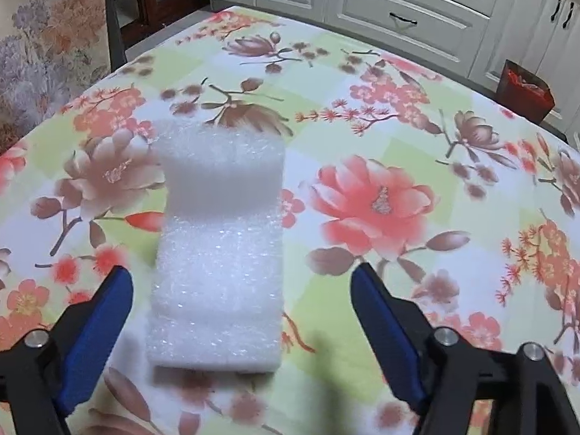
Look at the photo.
The width of the white foam sheet is 5.0 centimeters.
Looking through the camera, the floral tablecloth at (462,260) is about 15.8 centimeters away.
From the lens, the white foam sheet is about 12.9 centimeters away.
